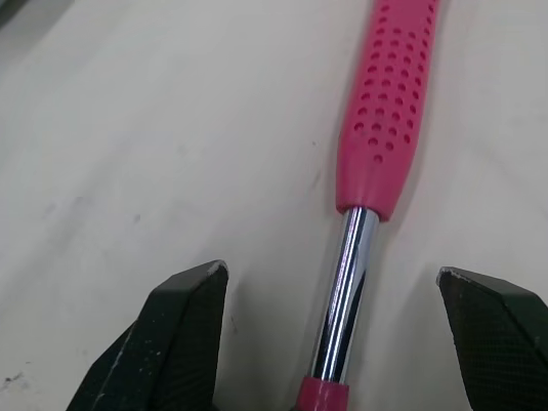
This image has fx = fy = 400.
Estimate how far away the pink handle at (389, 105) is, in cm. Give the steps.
Physical span ≈ 2.1 cm
Endpoints: (351, 96), (422, 114)
Span in pixels = √((422 - 351)² + (114 - 96)²) = 73 px
Distance = focal length × physical span / span in pixels = 400 × 2.1 / 73 = 11.5 cm
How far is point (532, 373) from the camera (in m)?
0.064
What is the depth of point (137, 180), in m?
0.117
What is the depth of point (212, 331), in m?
0.087
